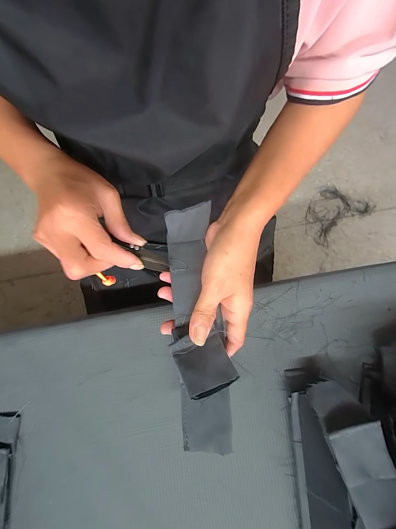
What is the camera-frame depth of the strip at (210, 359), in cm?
20.7
